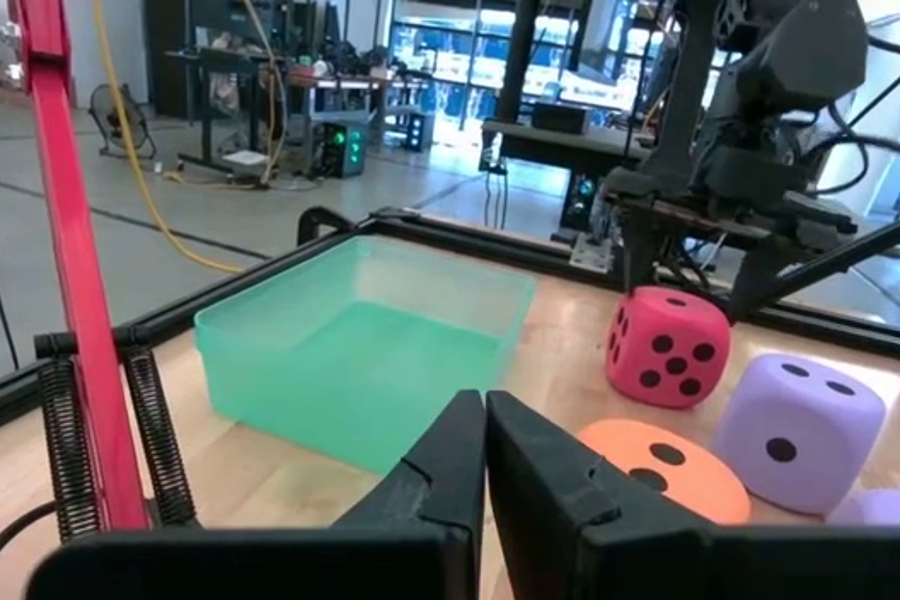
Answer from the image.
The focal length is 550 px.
[request] Of the gripper's right or left sides in the wrist camera view, which one has the orange die @ (663, 461)?
[reply] right
[request] If a grayscale depth render shows close things white and distant things black, which would be blacker, the orange die @ (663, 461) or the red die @ (669, 348)?
[reply] the red die
[request] Scrolling through this picture from its upper end, which of the red die @ (669, 348) or the orange die @ (663, 461) do you come across first?
[reply] the red die
[request] Making a collage where they overlap and the real depth order is kept, which of the red die @ (669, 348) or the orange die @ (663, 461) goes in front?
[reply] the orange die
[request] If the gripper's shell got scuffed by the red die @ (669, 348), which side, left or right in the camera's view, would the scuff least likely be on?
[reply] left
